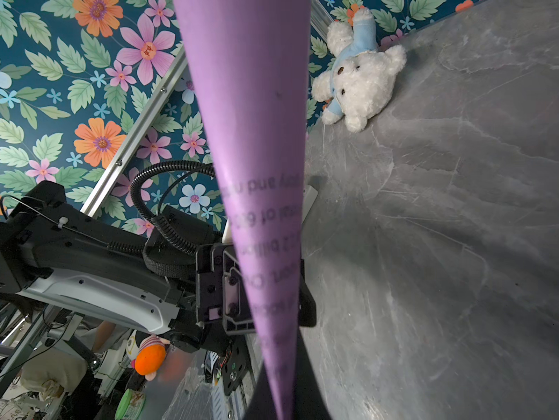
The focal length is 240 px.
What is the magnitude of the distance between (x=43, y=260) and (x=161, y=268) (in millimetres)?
139

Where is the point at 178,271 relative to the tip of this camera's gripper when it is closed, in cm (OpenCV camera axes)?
(-11.3, 1.6, 16.8)

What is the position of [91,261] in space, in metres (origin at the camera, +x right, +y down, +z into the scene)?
(-0.230, 0.058, 0.287)

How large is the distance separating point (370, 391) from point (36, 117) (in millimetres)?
804

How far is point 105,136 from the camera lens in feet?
1.95

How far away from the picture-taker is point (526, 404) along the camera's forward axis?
0.17 m

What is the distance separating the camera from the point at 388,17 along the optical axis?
55.9 centimetres

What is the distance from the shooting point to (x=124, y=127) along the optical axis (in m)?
0.60

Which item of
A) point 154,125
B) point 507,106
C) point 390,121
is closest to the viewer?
point 507,106

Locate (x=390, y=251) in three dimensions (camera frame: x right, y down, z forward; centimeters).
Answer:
(14.8, 5.1, 31.4)

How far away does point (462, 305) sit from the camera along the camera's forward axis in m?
0.23

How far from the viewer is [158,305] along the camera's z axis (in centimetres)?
37.1

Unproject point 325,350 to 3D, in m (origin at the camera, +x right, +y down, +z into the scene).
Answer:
(0.063, 0.176, 0.321)

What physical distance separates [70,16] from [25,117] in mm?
231

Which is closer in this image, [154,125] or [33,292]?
[33,292]

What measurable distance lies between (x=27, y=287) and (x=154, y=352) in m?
0.55

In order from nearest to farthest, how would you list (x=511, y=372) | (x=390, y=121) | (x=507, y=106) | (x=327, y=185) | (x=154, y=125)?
(x=511, y=372) → (x=507, y=106) → (x=390, y=121) → (x=327, y=185) → (x=154, y=125)

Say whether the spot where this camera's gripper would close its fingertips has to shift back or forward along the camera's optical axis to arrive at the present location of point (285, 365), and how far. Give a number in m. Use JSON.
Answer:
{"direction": "back", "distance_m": 0.029}

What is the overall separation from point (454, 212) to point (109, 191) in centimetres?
72.7

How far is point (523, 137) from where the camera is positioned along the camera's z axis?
252mm

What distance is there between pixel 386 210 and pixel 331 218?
0.11 m

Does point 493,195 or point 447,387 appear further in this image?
point 493,195

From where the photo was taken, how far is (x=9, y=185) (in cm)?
55.1

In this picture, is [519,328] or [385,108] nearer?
[519,328]

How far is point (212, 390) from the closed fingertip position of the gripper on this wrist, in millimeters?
494

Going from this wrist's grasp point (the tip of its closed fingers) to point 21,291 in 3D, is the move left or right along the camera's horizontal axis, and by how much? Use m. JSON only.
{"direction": "left", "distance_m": 0.328}

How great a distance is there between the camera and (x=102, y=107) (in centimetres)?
57.5
